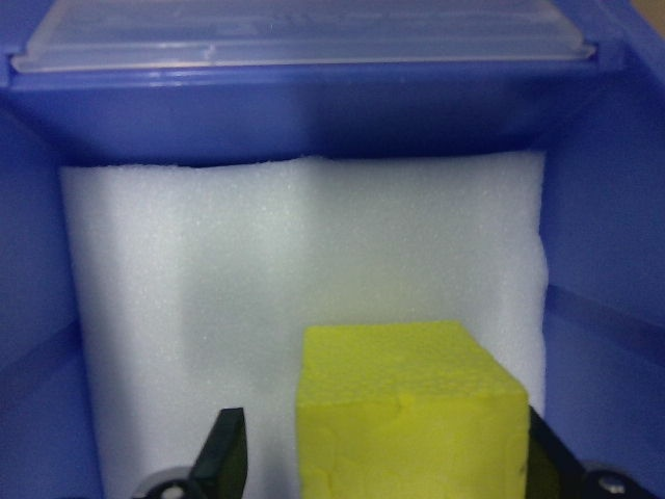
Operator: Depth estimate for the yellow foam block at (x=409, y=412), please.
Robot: 12.2 cm
